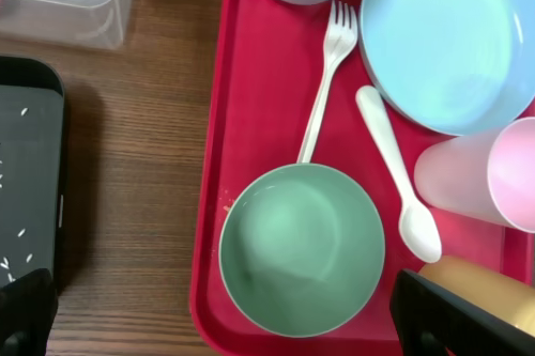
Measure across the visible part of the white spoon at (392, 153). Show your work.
True size ≈ 15.7 cm
Edges: (370, 86), (429, 262)
Apparent size = √((429 − 370)² + (262 − 86)²) = 186 px
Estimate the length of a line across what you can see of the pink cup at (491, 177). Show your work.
True size ≈ 6.2 cm
Edges: (491, 130), (491, 221)
Apparent size = 221 − 130 = 91 px
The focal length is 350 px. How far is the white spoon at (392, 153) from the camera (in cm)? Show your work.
Distance = focal length × true size / apparent size = 350 × 15.7 / 186 = 29.5 cm
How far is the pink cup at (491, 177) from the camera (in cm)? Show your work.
Distance = focal length × true size / apparent size = 350 × 6.2 / 91 = 23.8 cm
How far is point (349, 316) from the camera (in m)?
0.239
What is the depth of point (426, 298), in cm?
7.9
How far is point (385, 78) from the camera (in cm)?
30.1
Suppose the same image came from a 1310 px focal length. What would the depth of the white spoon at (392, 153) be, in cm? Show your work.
Distance = focal length × true size / apparent size = 1310 × 15.7 / 186 = 110.6 cm
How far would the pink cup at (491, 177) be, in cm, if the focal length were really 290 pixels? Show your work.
Distance = focal length × true size / apparent size = 290 × 6.2 / 91 = 19.8 cm
